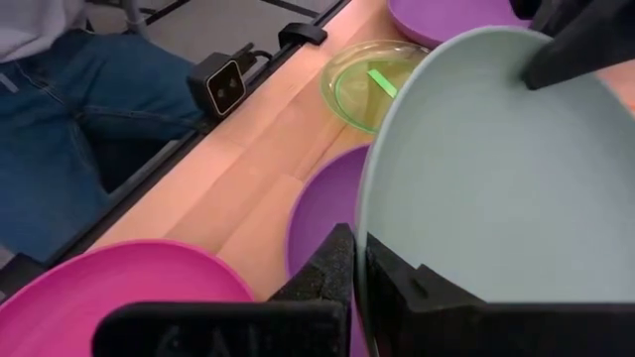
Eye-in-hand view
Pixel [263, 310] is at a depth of 3.6 cm.
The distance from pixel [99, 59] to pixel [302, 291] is 73.0 cm.
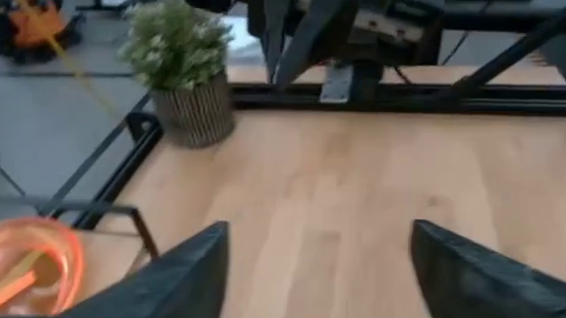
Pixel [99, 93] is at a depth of 290.1 cm.
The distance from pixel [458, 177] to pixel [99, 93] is 290.9 cm.
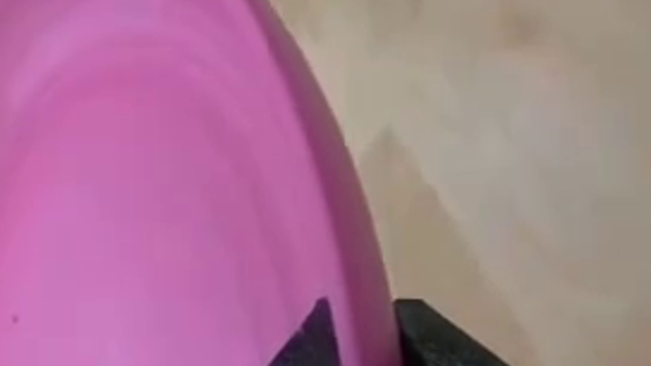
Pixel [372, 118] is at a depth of 44.7 cm.
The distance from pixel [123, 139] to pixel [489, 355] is 11.4 cm.
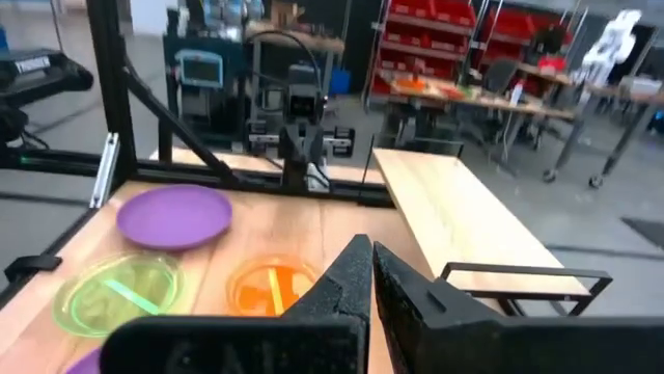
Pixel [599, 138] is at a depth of 368.2 cm.
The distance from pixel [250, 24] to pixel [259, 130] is 243.4 cm.
